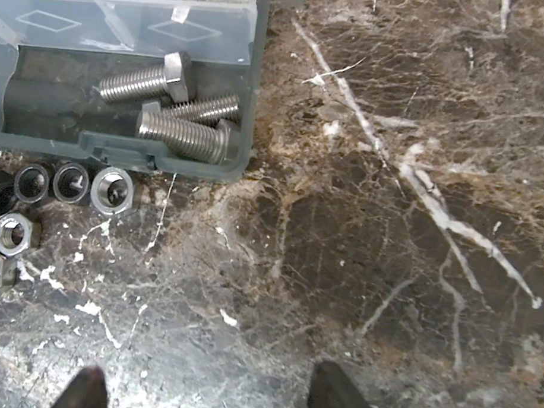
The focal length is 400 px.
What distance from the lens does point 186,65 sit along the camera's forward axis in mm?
195

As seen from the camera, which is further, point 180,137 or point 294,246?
point 294,246

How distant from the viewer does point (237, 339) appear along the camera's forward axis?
0.667ft

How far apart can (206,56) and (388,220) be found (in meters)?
0.121

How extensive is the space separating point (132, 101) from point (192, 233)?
0.074 meters

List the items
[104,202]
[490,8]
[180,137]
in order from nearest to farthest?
[180,137], [104,202], [490,8]

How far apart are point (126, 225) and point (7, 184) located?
66 mm

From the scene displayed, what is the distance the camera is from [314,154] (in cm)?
21.2

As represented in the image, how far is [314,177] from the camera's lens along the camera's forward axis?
0.693 feet

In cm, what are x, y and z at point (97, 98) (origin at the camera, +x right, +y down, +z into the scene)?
(-10.0, -5.7, 21.3)

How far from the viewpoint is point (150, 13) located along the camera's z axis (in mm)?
167

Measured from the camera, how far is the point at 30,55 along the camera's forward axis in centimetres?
21.4

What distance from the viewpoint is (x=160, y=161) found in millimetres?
164

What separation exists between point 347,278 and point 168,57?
134mm

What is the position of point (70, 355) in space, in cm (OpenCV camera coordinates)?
(-10.4, 7.2, 20.1)

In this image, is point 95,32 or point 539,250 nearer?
point 95,32

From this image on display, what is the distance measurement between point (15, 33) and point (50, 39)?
2.0 cm

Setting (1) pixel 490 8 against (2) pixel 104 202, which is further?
(1) pixel 490 8

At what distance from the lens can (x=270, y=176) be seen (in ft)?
0.693

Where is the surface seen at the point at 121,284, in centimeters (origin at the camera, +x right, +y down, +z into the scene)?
(-7.9, 3.9, 20.5)

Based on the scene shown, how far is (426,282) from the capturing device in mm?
207

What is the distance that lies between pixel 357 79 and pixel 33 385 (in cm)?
22.4

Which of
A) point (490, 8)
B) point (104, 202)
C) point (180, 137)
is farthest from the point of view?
point (490, 8)
